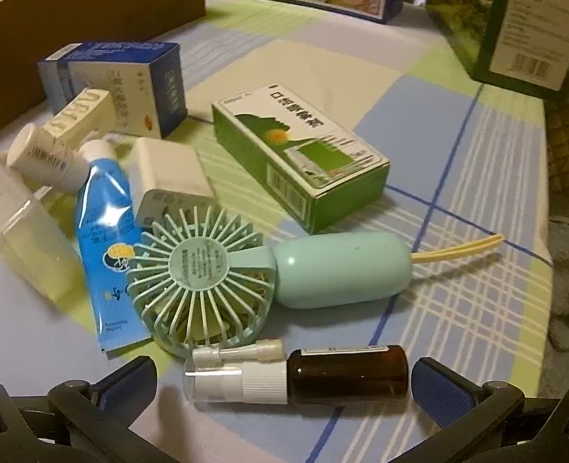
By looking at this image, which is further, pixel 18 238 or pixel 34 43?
pixel 34 43

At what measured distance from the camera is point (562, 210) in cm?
50.5

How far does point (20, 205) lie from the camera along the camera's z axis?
158mm

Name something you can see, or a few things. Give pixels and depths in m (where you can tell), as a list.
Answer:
- blue carton [117,81]: 0.257 m
- blue tube [106,216]: 0.212 m
- white cap [265,383]: 0.146 m
- clear plastic case [17,227]
- mint green hand fan [206,277]: 0.157 m
- green carton [300,160]: 0.220 m

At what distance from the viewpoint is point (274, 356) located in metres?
0.148

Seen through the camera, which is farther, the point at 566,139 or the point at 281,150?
the point at 566,139

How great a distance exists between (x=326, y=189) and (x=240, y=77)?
19.7 cm

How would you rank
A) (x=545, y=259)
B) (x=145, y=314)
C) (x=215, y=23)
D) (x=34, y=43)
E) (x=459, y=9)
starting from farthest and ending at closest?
(x=215, y=23) → (x=459, y=9) → (x=34, y=43) → (x=545, y=259) → (x=145, y=314)

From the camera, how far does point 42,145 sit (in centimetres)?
18.5

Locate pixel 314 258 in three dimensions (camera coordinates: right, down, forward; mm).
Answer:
(13, 12, 175)

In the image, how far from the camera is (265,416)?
15.5cm

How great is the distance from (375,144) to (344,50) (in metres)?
0.173

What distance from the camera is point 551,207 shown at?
0.513 meters

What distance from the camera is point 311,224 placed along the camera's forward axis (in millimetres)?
219

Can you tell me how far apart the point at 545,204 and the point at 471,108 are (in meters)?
0.126

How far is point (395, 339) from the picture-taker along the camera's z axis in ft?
0.598

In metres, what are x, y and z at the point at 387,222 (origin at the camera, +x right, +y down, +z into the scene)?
(0.062, -0.006, 0.234)

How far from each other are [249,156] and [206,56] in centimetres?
20.0
